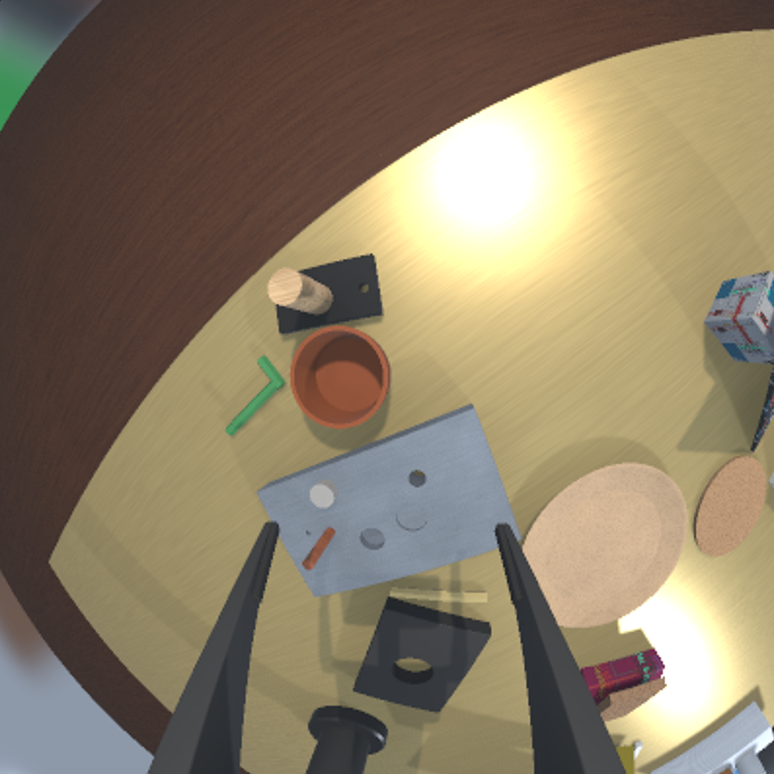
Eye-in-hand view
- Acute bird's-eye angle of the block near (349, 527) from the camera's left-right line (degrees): 23
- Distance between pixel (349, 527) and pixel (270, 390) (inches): 4.2
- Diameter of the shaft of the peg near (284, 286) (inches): 0.8
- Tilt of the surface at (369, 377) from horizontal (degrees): 0
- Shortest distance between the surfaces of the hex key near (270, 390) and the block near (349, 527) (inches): 1.7
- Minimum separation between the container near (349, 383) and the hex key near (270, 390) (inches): 0.8
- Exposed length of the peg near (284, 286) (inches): 1.9
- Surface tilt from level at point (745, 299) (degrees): 90
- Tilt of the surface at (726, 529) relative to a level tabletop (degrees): 0
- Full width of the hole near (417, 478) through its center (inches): 0.4
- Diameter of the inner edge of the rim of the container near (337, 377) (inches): 2.1
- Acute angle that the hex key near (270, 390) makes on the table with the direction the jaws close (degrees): 40
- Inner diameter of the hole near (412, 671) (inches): 1.5
